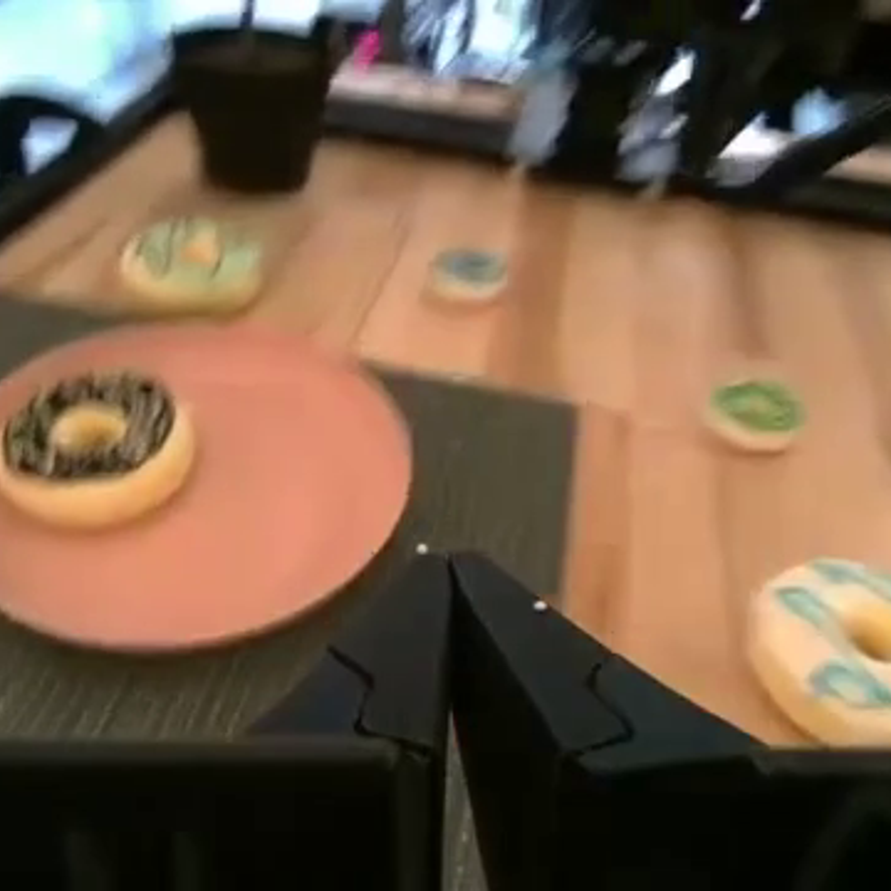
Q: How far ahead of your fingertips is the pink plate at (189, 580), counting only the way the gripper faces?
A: 0.184 meters
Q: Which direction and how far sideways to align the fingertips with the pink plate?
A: 0.086 meters to the left
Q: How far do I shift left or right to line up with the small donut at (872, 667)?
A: 0.163 meters to the right
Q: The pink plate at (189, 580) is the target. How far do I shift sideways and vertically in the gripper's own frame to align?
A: 0.086 meters to the left / 0.099 meters down
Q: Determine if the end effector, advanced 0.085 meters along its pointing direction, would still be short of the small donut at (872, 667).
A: Yes
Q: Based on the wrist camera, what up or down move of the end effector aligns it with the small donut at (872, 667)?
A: 0.111 meters down
